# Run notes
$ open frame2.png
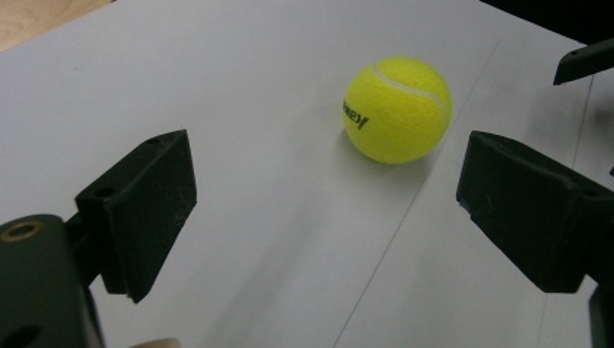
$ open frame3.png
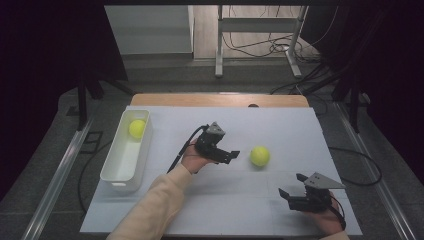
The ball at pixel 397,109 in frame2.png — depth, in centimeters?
Approximately 17.1 cm.

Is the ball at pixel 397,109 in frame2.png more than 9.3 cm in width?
No.

